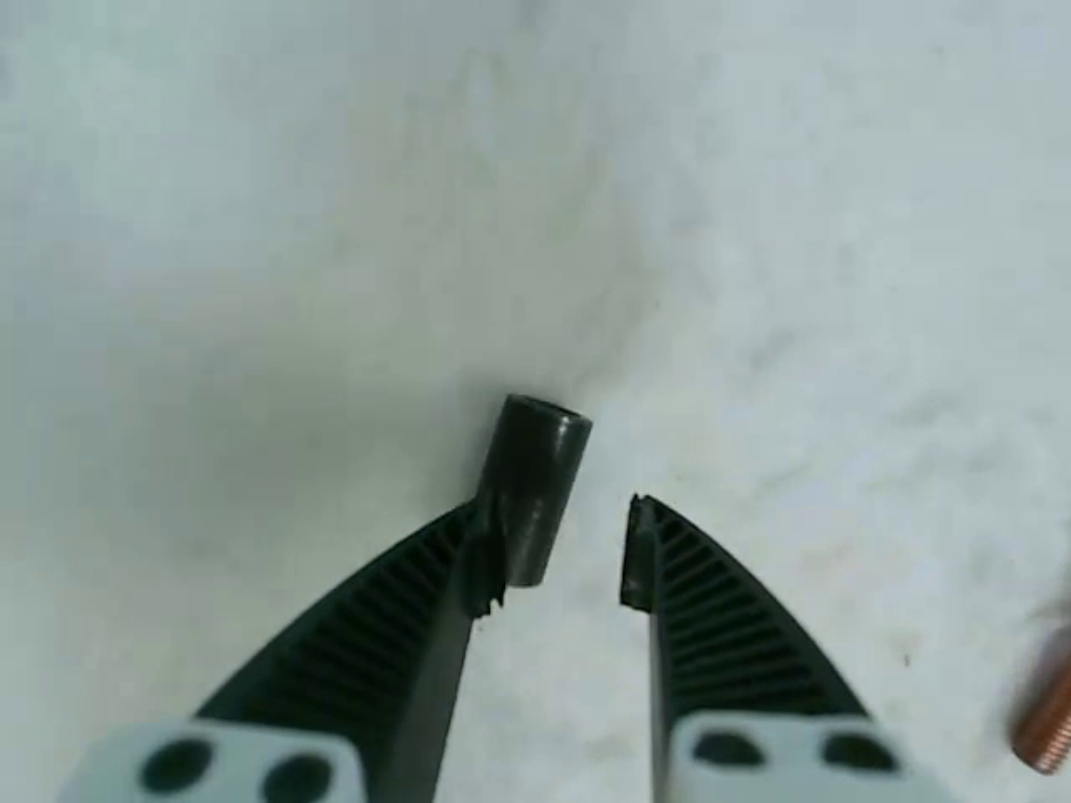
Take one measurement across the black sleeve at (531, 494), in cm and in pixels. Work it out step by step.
True span ≈ 1.7 cm
Edges: (482, 478), (566, 506)
Span in the image = √((566 − 482)² + (506 − 478)²) = 89 px
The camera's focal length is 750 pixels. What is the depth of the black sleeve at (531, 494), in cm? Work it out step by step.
Distance = focal length × true span ÷ span in the image = 750 × 1.7 ÷ 89 = 14.3 cm
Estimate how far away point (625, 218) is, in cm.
15.5
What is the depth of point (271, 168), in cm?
14.8
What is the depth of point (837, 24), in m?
0.155
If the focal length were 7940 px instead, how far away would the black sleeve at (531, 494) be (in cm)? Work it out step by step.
Distance = focal length × true span ÷ span in the image = 7940 × 1.7 ÷ 89 = 151.7 cm
